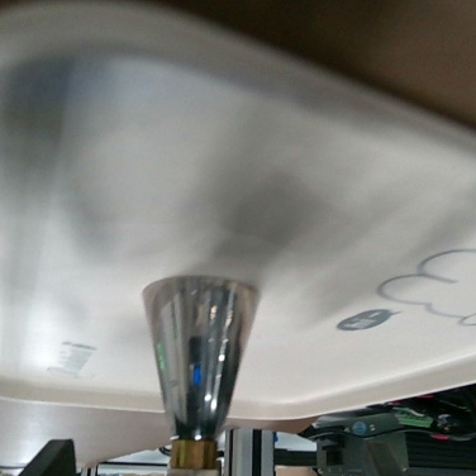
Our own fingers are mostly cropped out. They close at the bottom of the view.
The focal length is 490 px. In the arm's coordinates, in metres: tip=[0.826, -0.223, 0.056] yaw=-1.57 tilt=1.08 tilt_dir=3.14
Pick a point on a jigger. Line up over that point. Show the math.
Jigger: pixel (199, 356)
Going straight down, the gripper lands at: (221, 312)
Offset right in the image: about -0.005 m
Offset up in the image: about 0.023 m, ignoring height (the point only appears below the landing spot because of the viewpoint)
Image right, in the arm's axes = (cos(yaw), sin(yaw)) = (cos(-1.57), sin(-1.57)) = (0.001, -1.000)
Image up, in the arm's axes = (-sin(yaw), cos(yaw)) = (1.000, 0.001)
Move = offset right * image right + offset up * image up = -0.005 * (0.001, -1.000) + 0.023 * (1.000, 0.001) = (0.023, 0.005) m
Goal = tip + move = (0.826, -0.223) + (0.023, 0.005) = (0.849, -0.218) m
Length of the move = sqrt(0.023^2 + 0.005^2) = 0.024 m
Lined up before the move (within 0.02 m)? 0.024 >= 0.02, so no
